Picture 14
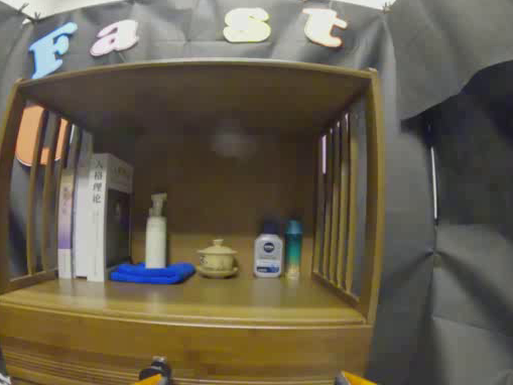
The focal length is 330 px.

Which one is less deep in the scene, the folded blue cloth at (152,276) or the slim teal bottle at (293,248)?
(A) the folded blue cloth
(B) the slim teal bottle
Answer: A
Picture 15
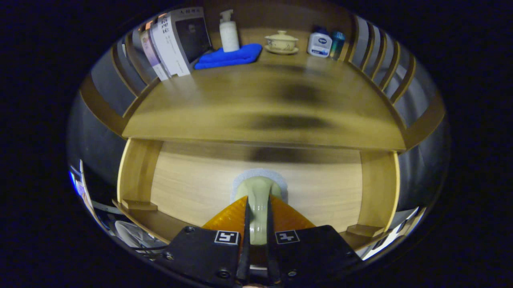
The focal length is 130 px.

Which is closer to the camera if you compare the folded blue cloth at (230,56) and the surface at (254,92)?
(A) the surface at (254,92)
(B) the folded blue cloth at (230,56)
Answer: A
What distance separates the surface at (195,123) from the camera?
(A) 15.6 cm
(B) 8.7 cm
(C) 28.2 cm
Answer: A
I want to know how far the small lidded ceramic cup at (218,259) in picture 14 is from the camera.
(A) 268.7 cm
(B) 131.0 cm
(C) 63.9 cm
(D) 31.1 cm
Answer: C
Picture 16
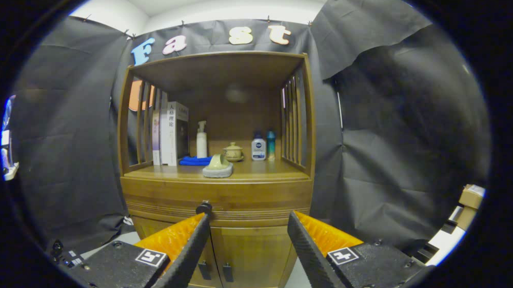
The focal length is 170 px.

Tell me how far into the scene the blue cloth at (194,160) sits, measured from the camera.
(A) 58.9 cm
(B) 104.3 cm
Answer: A
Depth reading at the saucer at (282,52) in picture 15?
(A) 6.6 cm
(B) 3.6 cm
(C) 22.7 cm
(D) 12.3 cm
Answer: C
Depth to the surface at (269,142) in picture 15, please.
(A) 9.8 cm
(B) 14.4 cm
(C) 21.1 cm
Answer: B
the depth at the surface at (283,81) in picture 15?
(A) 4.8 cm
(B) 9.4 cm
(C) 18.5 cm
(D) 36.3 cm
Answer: C
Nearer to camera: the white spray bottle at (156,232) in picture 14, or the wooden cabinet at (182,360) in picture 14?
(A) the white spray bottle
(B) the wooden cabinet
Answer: B
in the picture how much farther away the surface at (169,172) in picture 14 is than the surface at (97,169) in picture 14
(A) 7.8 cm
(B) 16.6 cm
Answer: B
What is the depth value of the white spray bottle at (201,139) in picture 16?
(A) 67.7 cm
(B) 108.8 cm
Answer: A
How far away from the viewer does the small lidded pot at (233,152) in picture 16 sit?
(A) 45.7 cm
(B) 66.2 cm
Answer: B
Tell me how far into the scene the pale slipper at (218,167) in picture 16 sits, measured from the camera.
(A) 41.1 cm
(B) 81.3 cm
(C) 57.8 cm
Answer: A
